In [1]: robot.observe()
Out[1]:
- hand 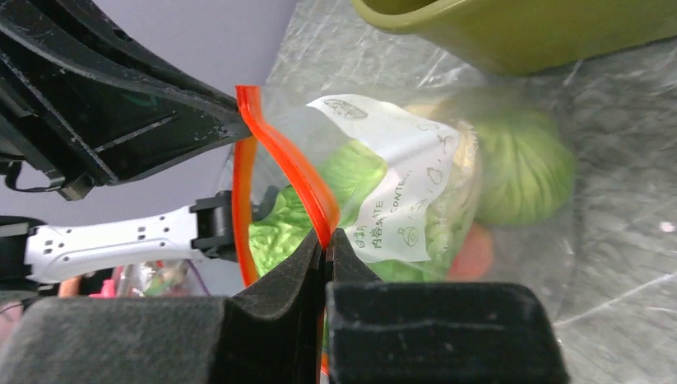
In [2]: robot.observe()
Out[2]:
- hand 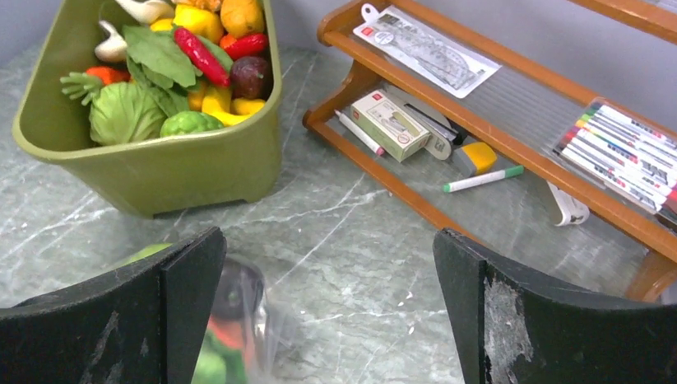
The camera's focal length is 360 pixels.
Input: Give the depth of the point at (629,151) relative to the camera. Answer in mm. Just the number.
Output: 342
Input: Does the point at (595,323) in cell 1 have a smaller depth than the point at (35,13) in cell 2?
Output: Yes
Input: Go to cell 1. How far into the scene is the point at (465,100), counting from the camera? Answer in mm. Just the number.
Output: 365
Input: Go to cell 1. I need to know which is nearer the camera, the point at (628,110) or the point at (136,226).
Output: point at (628,110)
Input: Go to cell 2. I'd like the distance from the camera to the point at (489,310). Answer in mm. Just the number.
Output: 94
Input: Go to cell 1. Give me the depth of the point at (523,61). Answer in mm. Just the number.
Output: 281
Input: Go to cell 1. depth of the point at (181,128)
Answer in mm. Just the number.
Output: 190
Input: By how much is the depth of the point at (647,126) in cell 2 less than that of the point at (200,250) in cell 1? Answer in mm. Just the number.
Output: 89
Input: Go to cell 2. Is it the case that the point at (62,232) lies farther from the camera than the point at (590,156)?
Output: Yes
